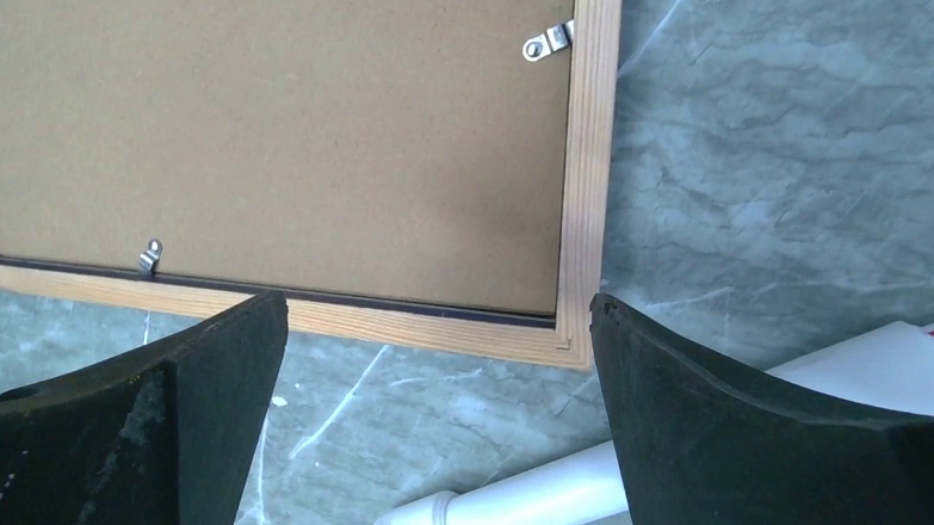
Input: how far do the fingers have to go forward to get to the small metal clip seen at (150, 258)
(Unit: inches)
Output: 2.8
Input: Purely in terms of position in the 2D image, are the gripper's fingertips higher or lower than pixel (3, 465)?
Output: higher
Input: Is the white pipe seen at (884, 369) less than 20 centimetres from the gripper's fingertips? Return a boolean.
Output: true
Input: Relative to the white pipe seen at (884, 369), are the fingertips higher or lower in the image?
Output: higher
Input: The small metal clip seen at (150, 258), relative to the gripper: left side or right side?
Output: left
